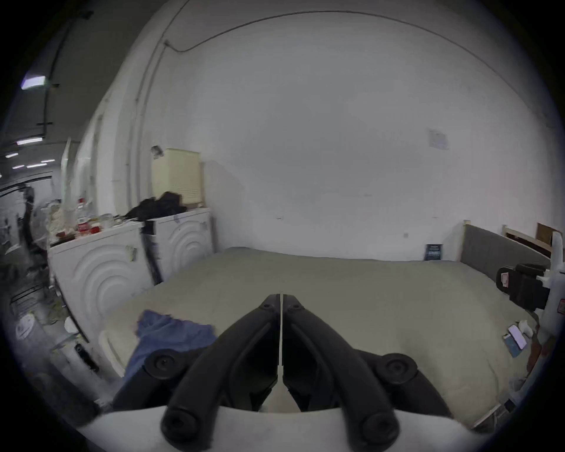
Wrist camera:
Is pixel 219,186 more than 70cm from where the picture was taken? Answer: yes
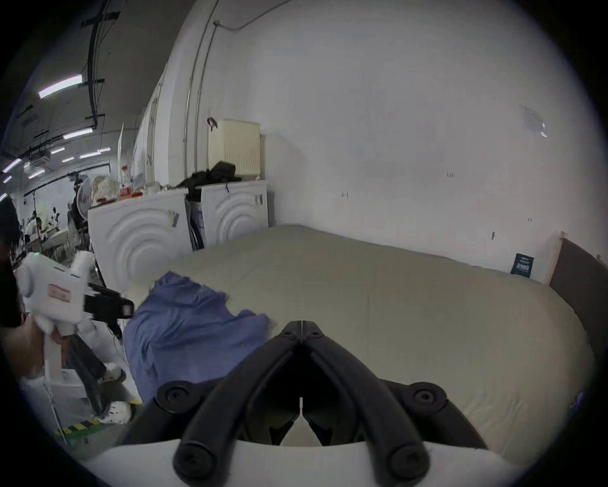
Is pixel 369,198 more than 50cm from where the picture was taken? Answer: yes
